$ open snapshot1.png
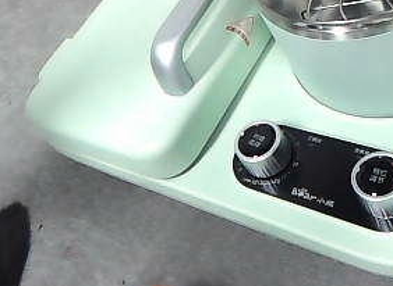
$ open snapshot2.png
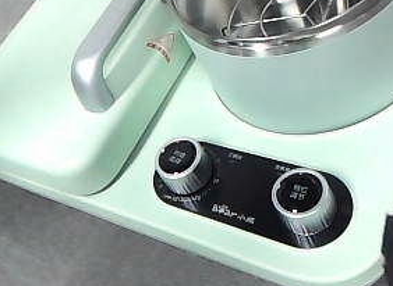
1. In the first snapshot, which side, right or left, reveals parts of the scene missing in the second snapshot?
Left
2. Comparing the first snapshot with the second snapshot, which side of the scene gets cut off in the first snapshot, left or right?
Right
